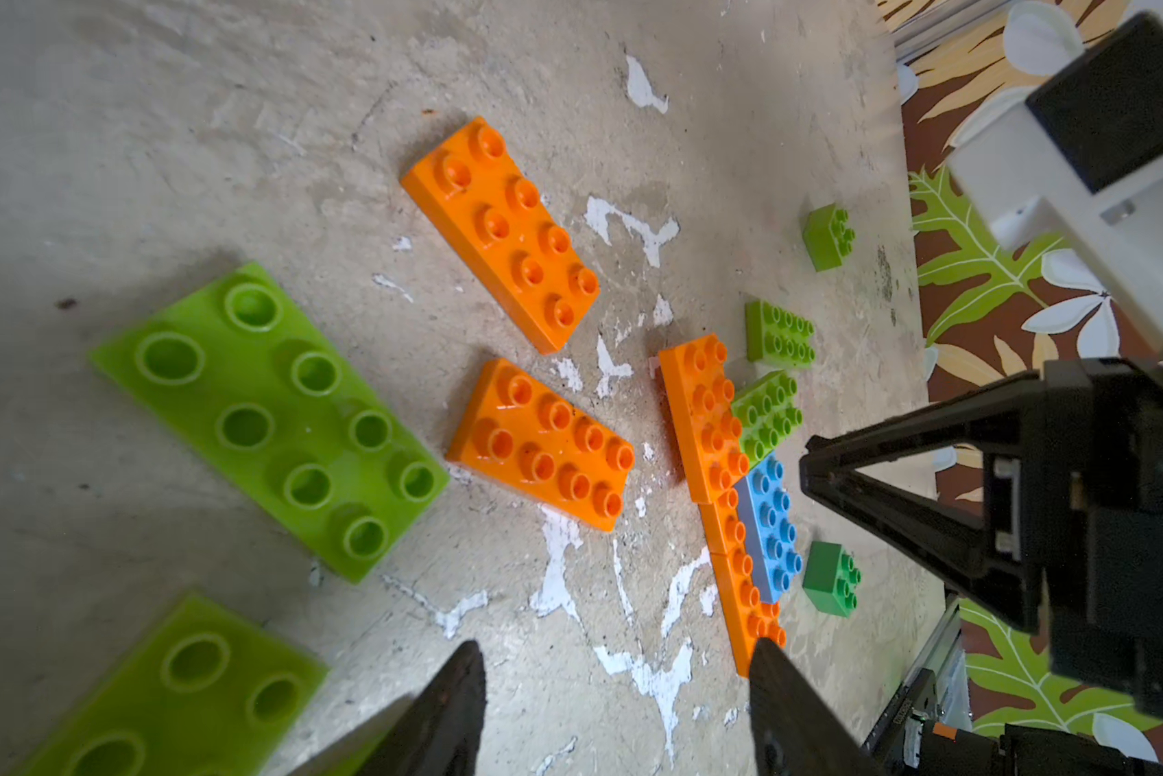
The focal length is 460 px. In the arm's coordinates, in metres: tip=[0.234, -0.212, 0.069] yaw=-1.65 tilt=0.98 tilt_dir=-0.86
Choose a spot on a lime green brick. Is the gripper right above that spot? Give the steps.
Lime green brick: pixel (228, 364)
Where the gripper would land: (476, 612)
Error right in the image ≈ -0.063 m
Error up in the image ≈ 0.057 m
Image right, in the arm's axes = (cos(yaw), sin(yaw)) = (cos(-1.65), sin(-1.65)) = (-0.079, -0.997)
Image up, in the arm's axes = (-sin(yaw), cos(yaw)) = (0.997, -0.079)
Move = error right × image right + error up × image up = -0.063 × (-0.079, -0.997) + 0.057 × (0.997, -0.079) = (0.062, 0.058) m
Goal = tip + move = (0.234, -0.212) + (0.062, 0.058) = (0.296, -0.154) m
Length of the move = √(0.062² + 0.058²) = 0.085 m
Lined up (within 0.02 m)? 0.085 ≥ 0.02, so no
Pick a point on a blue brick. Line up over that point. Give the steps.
Blue brick: pixel (762, 499)
Where the gripper would land: (476, 612)
Error right in the image ≈ 0.140 m
Error up in the image ≈ 0.027 m
Image right, in the arm's axes = (cos(yaw), sin(yaw)) = (cos(-1.65), sin(-1.65)) = (-0.079, -0.997)
Image up, in the arm's axes = (-sin(yaw), cos(yaw)) = (0.997, -0.079)
Move = error right × image right + error up × image up = 0.140 × (-0.079, -0.997) + 0.027 × (0.997, -0.079) = (0.016, -0.142) m
Goal = tip + move = (0.234, -0.212) + (0.016, -0.142) = (0.250, -0.354) m
Length of the move = √(0.016² + (-0.142)²) = 0.143 m
Lined up before the move (within 0.02 m)? 0.143 ≥ 0.02, so no
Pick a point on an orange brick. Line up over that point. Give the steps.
Orange brick: pixel (470, 190)
Where the gripper would land: (476, 612)
Error right in the image ≈ -0.015 m
Error up in the image ≈ 0.114 m
Image right, in the arm's axes = (cos(yaw), sin(yaw)) = (cos(-1.65), sin(-1.65)) = (-0.079, -0.997)
Image up, in the arm's axes = (-sin(yaw), cos(yaw)) = (0.997, -0.079)
Move = error right × image right + error up × image up = -0.015 × (-0.079, -0.997) + 0.114 × (0.997, -0.079) = (0.115, 0.006) m
Goal = tip + move = (0.234, -0.212) + (0.115, 0.006) = (0.349, -0.206) m
Length of the move = √(0.115² + 0.006²) = 0.115 m
Lined up before the move (within 0.02 m)? 0.115 ≥ 0.02, so no
